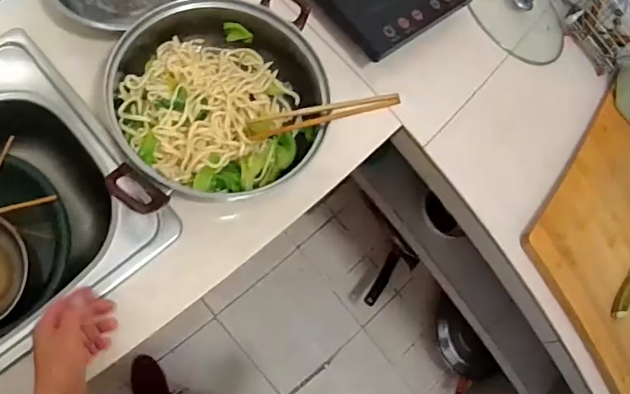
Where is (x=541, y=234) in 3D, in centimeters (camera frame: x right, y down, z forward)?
(37.1, 6.2, 73.9)

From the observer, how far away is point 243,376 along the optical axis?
1252 mm

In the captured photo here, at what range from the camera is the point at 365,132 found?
28.84 inches

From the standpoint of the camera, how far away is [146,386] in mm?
1115

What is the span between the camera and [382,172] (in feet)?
3.709

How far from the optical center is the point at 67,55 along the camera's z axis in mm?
608

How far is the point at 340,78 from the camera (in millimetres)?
746

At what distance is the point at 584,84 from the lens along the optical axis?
86.8 cm

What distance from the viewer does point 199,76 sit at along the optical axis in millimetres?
639

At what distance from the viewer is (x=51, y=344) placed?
0.403 m
